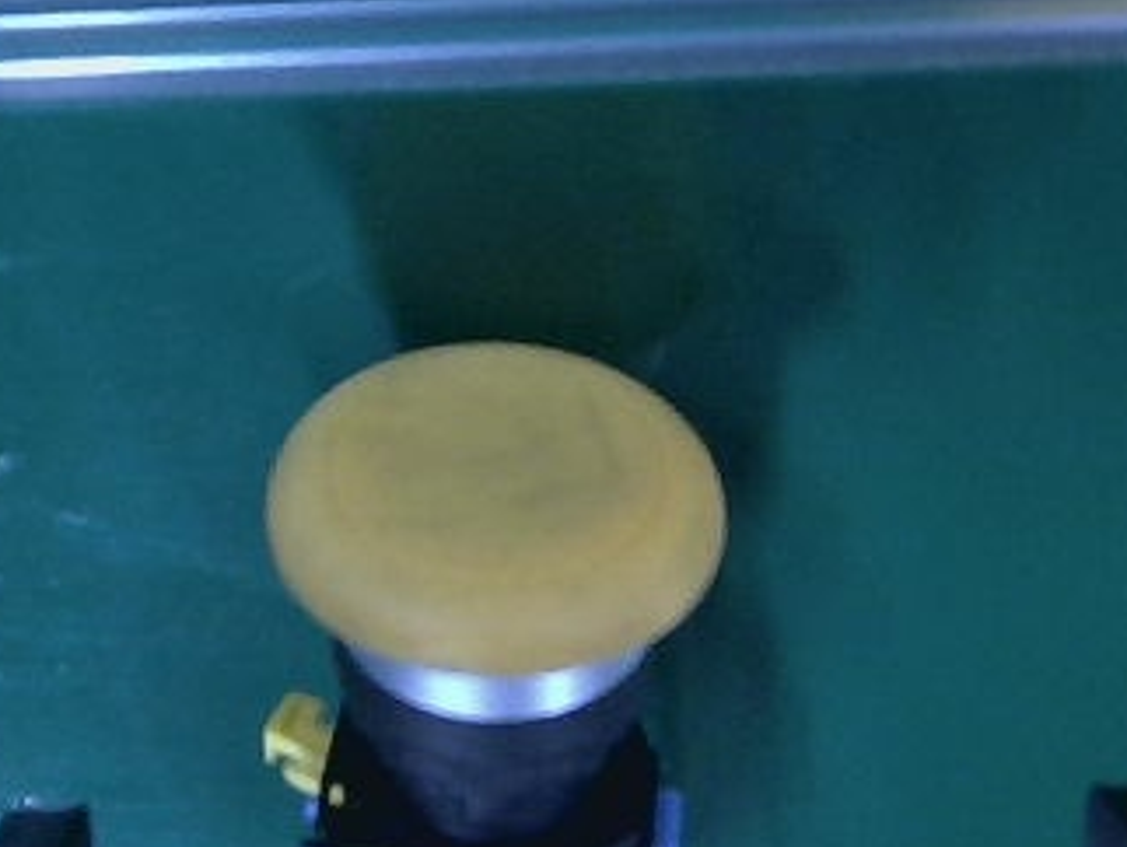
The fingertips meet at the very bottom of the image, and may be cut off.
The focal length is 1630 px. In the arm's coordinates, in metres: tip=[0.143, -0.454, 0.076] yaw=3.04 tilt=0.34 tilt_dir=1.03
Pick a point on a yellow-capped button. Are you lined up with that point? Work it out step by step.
Yellow-capped button: at (495, 509)
Spot straight below the gripper: (578, 834)
Error right in the picture ≈ -0.007 m
Error up in the picture ≈ 0.045 m
Picture right, in the arm's axes = (cos(yaw), sin(yaw)) = (cos(3.04), sin(3.04)) = (-0.995, 0.101)
Picture up, in the arm's axes = (-sin(yaw), cos(yaw)) = (-0.101, -0.995)
Move = error right · picture right + error up · picture up = -0.007 · (-0.995, 0.101) + 0.045 · (-0.101, -0.995) = (0.002, -0.045) m
Goal = tip + move = (0.143, -0.454) + (0.002, -0.045) = (0.145, -0.499) m
Length of the move = √(0.002² + (-0.045)²) = 0.045 m
Lined up (within 0.02 m)? 0.045 ≥ 0.02, so no
